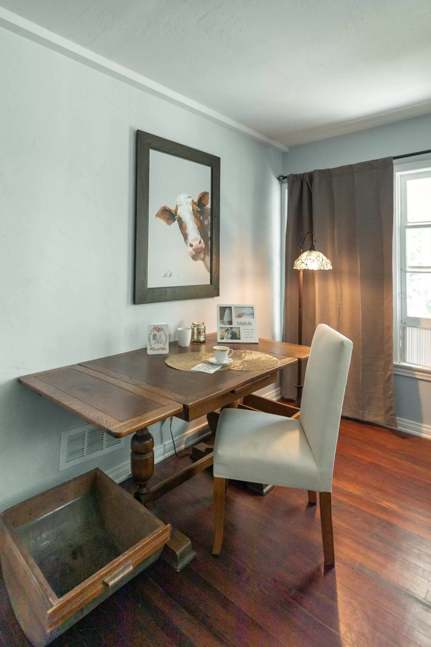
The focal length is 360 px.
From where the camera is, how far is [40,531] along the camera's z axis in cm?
158

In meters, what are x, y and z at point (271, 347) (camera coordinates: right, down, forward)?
(0.35, 0.15, 2.26)

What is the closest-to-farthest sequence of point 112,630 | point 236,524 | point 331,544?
1. point 112,630
2. point 331,544
3. point 236,524

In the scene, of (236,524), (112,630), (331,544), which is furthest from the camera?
(236,524)

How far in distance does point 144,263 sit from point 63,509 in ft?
4.44

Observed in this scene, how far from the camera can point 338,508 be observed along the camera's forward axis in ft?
6.31

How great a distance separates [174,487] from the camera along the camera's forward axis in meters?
1.83

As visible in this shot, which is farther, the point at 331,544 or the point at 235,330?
the point at 235,330

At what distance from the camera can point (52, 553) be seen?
155cm

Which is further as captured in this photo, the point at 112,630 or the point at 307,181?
the point at 307,181

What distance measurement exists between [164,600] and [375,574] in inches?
34.3

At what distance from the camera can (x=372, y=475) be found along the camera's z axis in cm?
223

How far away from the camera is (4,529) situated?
1.39 meters

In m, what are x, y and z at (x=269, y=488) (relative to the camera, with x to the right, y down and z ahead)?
(0.31, 0.94, 2.08)

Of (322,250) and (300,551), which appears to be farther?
(322,250)

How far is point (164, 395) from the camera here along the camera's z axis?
1.48 metres

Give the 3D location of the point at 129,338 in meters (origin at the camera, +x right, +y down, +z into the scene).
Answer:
(-0.52, 0.09, 2.19)

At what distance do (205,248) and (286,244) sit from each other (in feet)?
3.04

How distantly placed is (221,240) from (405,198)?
1.45 metres

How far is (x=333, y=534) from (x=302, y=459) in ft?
1.23

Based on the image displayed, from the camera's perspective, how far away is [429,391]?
2.72 m

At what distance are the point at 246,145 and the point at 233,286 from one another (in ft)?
3.73

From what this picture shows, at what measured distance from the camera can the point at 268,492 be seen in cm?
207
